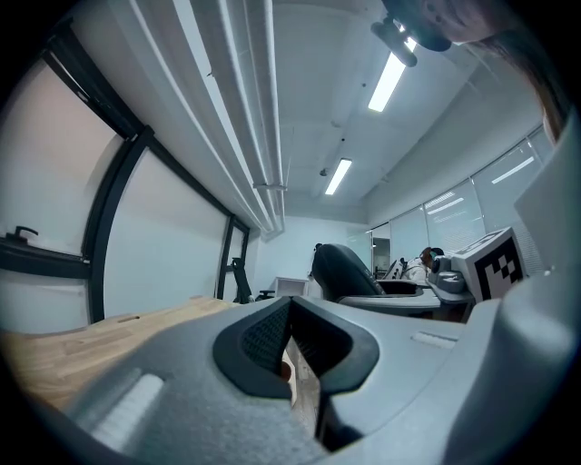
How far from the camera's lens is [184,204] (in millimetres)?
1152

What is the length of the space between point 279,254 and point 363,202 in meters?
3.417

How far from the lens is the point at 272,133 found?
2.940ft

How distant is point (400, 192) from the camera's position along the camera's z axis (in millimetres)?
2740

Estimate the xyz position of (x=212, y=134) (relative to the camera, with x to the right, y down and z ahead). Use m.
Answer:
(-0.635, -0.791, 0.901)

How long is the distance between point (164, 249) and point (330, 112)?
280.7 cm

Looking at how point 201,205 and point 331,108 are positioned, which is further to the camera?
point 331,108

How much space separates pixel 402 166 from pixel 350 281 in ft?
12.871

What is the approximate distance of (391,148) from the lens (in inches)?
88.70

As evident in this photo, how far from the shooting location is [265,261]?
3.774 m

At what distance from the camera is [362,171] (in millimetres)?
3098

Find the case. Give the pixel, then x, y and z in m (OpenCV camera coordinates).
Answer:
[343, 272], at (0.058, 0.044, 0.139)

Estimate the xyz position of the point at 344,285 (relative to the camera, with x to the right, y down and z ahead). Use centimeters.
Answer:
(5.8, 5.9, 13.5)

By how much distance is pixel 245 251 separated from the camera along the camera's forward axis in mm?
2985

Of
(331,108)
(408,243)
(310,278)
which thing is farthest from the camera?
(310,278)

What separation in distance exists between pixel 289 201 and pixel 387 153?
299.5cm

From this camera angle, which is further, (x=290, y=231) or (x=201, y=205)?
(x=290, y=231)

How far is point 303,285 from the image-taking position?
373.7cm
